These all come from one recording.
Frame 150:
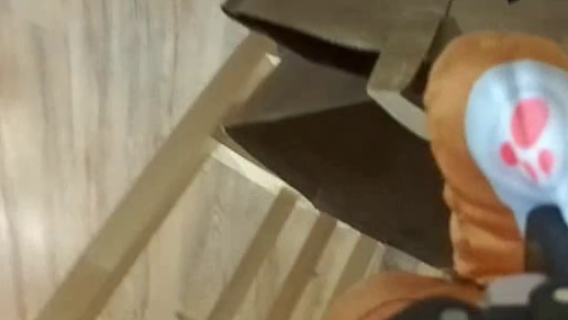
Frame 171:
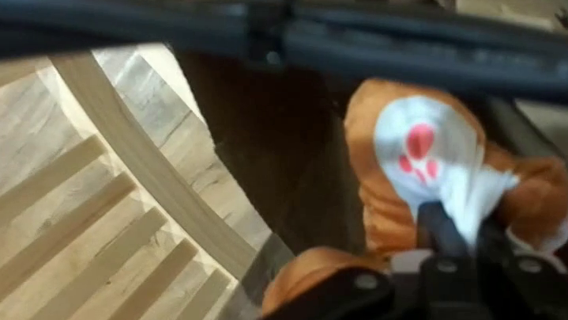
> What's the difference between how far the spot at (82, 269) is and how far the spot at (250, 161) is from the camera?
About 27.3 cm.
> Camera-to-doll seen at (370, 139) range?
About 16.7 cm.
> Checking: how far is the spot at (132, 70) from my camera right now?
About 129.0 cm.
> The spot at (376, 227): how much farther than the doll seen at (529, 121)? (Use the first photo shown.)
About 26.2 cm.
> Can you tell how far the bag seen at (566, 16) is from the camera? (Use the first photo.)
About 33.8 cm.
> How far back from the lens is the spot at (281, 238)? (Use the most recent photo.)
About 25.0 cm.
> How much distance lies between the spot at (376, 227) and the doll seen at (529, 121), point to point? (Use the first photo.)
About 26.6 cm.
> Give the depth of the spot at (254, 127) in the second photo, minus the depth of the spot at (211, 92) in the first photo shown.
-62.5 cm.
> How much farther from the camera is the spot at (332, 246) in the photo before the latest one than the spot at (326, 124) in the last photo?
53.4 cm.
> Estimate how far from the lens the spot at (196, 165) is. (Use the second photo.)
About 131.5 cm.
